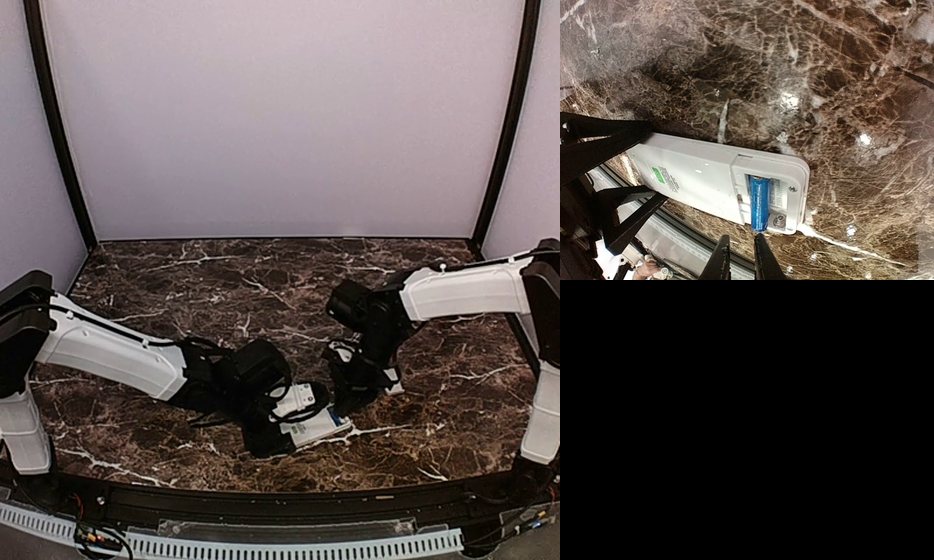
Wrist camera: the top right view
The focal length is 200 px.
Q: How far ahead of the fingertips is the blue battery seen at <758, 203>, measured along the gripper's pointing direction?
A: 15 millimeters along the approach axis.
